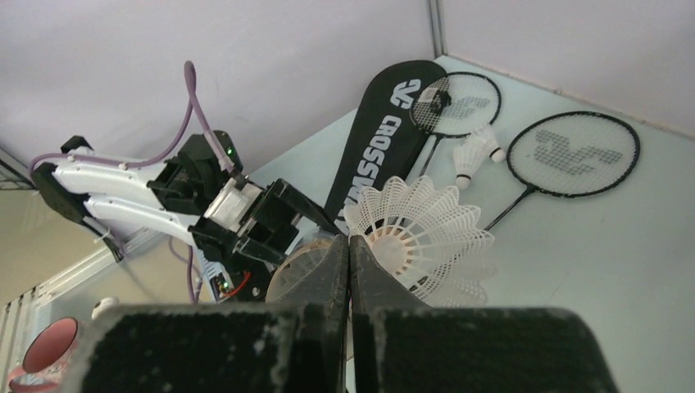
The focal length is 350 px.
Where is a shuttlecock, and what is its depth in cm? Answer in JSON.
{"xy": [483, 134], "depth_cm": 70.0}
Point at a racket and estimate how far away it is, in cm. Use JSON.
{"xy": [573, 155], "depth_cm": 64.3}
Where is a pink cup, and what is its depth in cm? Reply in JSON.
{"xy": [54, 345], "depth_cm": 54.8}
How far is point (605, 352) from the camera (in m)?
0.43
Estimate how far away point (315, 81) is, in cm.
91.6
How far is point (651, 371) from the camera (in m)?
0.41
